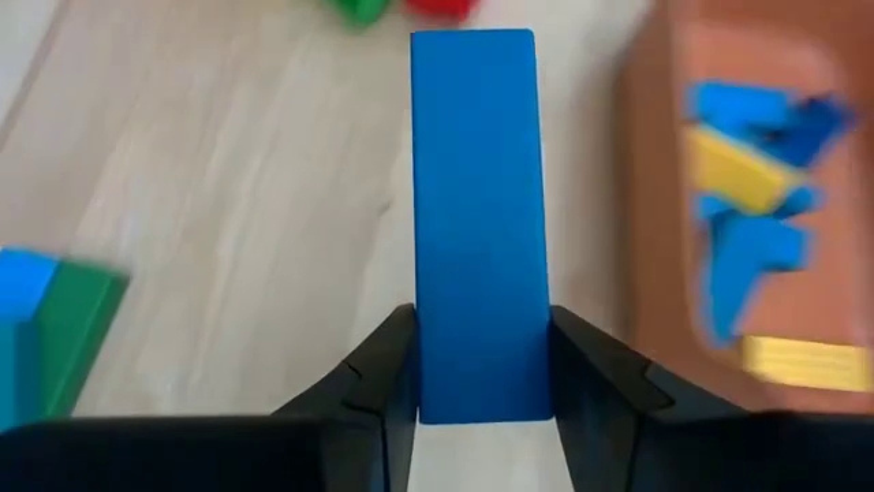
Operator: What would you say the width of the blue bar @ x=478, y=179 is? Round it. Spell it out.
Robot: One inch
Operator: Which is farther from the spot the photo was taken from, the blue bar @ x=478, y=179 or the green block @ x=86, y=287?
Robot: The green block
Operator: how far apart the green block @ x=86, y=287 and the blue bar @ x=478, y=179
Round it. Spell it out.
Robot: Eight inches
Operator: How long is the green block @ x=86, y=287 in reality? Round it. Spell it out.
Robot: Two inches
